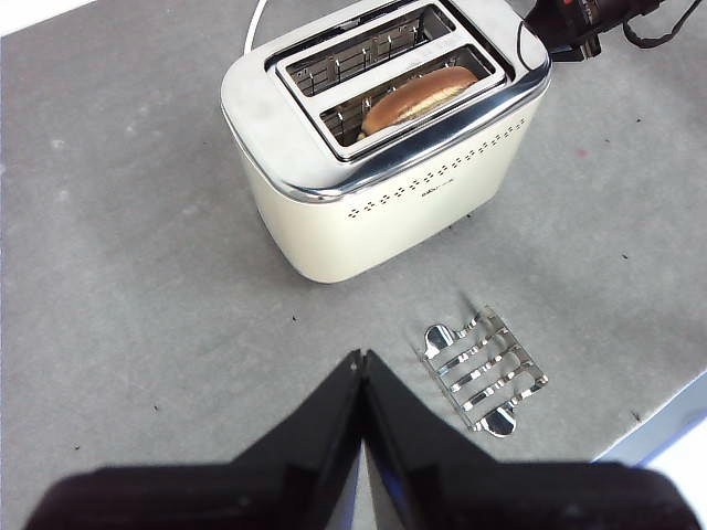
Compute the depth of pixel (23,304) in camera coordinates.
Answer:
Somewhere near 19.7 inches.
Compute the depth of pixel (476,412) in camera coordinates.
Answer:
Somewhere near 18.2 inches.
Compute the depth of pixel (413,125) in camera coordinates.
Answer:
Somewhere near 14.4 inches.
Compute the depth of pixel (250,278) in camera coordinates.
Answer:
Somewhere near 20.2 inches.
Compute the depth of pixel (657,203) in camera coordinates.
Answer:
Somewhere near 21.9 inches.
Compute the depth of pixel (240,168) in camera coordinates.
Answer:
Somewhere near 22.4 inches.
